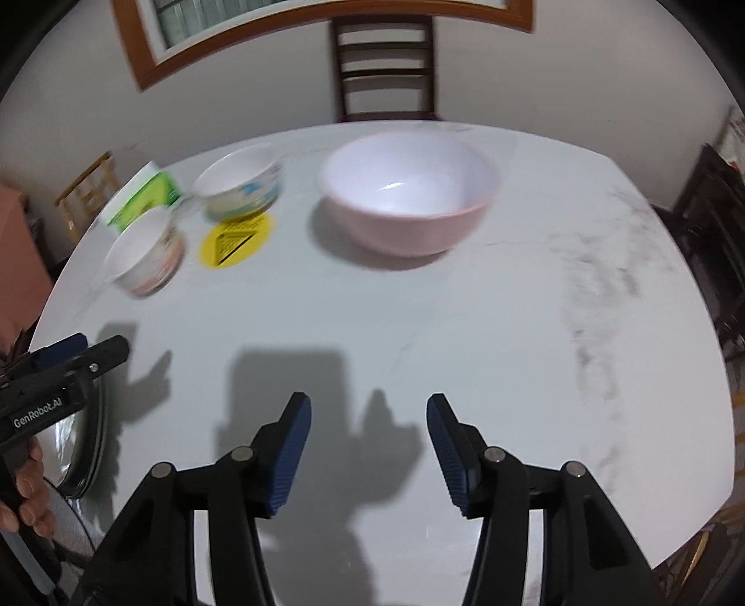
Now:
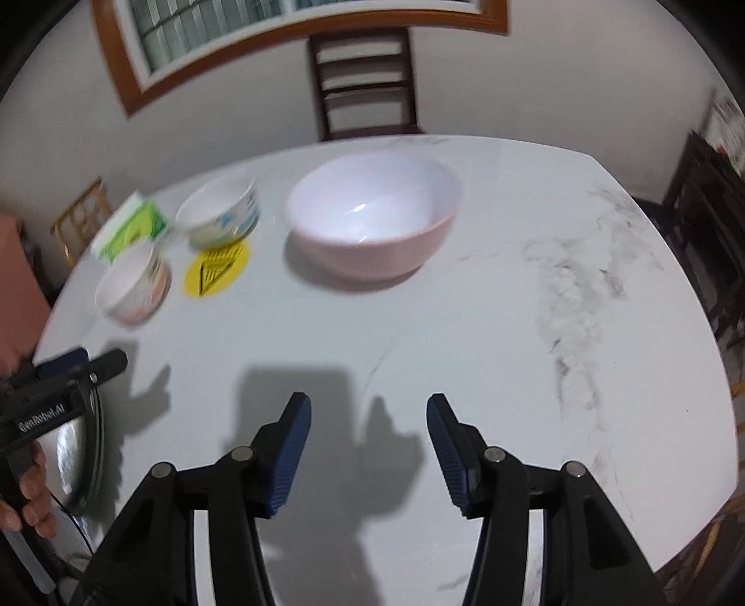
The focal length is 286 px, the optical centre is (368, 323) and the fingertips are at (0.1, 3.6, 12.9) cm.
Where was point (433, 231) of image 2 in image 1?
[468, 213]
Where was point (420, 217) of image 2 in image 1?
[452, 200]
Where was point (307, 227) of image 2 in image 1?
[343, 196]
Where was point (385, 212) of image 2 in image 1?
[416, 192]
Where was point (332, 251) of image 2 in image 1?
[368, 221]
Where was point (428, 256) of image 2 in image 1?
[461, 238]
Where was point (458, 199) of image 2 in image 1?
[497, 184]
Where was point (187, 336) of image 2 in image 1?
[201, 308]
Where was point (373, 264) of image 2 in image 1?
[407, 240]
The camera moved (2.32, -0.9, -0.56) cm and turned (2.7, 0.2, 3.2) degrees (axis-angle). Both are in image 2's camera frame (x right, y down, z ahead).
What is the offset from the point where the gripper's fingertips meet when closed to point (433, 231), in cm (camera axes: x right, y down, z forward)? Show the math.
Match in image 1: (468, 213)
Lens distortion: too large to triangulate
Depth ≈ 20.3 cm
Right of the camera ≈ 4.9 cm
Down from the camera ≈ -6.9 cm
Offset = (right, down, depth) - fingertips = (4.9, -6.9, 20.3) - (0.1, 3.6, 12.9) = (4.8, -10.5, 7.4) cm
Between the fingers? no
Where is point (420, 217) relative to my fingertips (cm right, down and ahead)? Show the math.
Match in image 1: (452, 200)
Lens distortion: too large to triangulate
Depth ≈ 28.3 cm
Right of the camera ≈ 5.5 cm
Down from the camera ≈ -11.1 cm
Offset = (right, down, depth) - fingertips = (5.5, -11.1, 28.3) - (0.1, 3.6, 12.9) = (5.4, -14.7, 15.4) cm
Between the fingers? no
